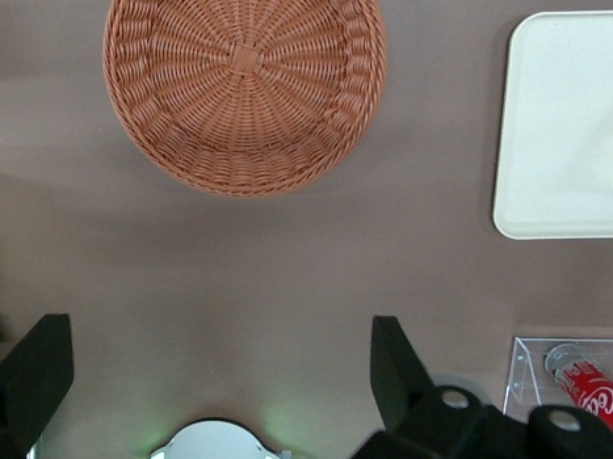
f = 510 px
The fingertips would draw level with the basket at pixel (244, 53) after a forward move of 0.420 meters.
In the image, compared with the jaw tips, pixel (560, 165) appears higher.
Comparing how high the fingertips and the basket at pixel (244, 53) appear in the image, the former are lower.
